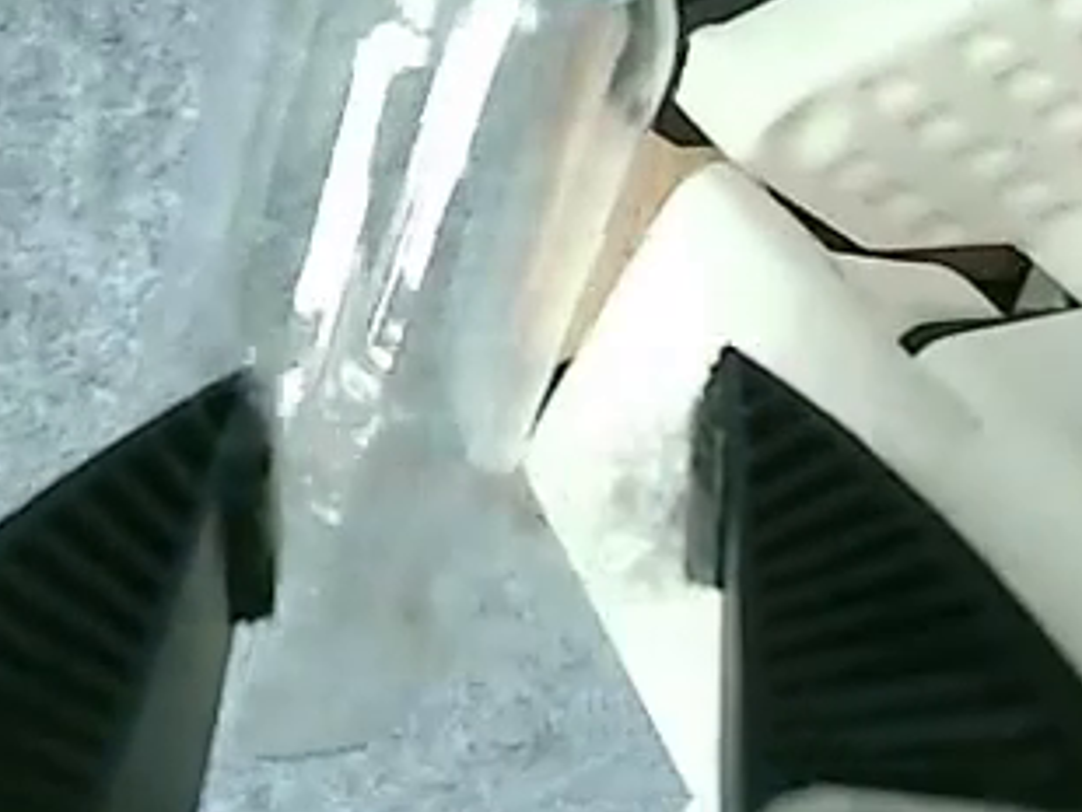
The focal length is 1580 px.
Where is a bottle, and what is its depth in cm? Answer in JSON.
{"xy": [463, 75], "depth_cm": 16.8}
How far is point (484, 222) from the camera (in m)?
0.178
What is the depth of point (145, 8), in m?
0.160
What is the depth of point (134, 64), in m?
0.163
